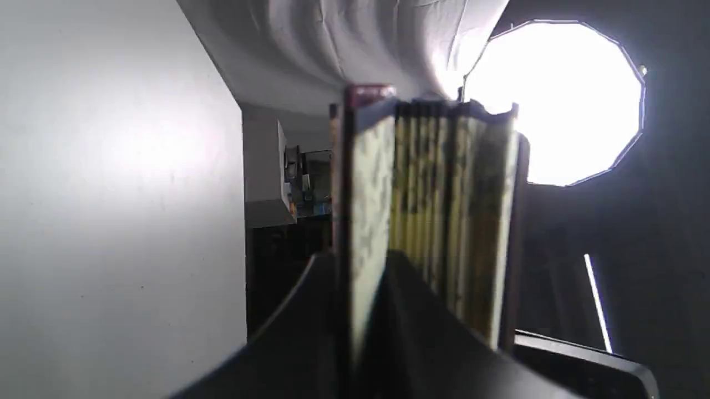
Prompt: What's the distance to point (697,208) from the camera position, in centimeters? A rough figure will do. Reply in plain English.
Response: From where the picture was taken, point (697,208) is about 334 centimeters away.

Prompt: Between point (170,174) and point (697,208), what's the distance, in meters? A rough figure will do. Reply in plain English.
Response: The distance separating point (170,174) and point (697,208) is roughly 3.82 meters.

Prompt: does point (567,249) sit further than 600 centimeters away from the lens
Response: no

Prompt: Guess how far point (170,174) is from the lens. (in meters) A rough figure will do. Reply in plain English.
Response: Seen from the camera, point (170,174) lies at a depth of 0.42 meters.

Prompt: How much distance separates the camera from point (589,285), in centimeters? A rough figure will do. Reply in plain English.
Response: The distance from the camera to point (589,285) is 453 centimeters.

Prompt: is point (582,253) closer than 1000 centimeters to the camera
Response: yes

